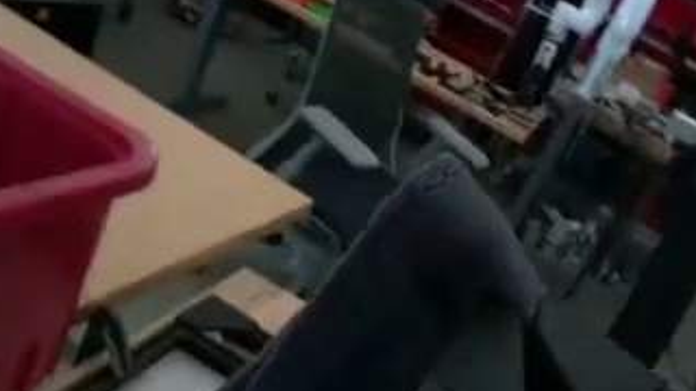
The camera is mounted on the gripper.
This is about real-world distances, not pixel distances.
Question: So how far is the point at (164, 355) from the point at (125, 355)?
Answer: 2.2 inches

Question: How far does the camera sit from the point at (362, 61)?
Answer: 89.5 inches

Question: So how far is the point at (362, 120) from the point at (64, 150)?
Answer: 69.3 inches

